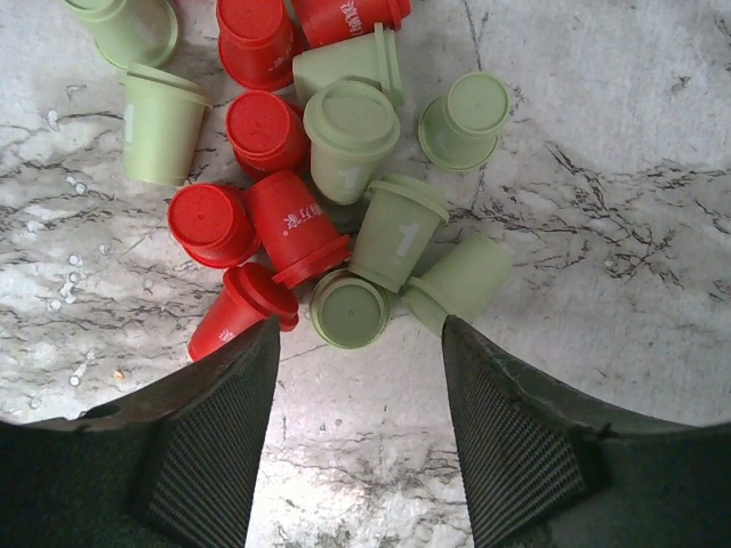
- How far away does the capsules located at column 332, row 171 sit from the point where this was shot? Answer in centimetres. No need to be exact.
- About 17 centimetres.
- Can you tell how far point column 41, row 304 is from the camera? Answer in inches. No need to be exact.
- It's 8 inches away.
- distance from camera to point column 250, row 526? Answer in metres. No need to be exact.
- I'd estimate 0.21 metres.
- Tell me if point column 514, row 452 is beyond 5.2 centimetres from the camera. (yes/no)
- Yes.
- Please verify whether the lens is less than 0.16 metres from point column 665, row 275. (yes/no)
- No.
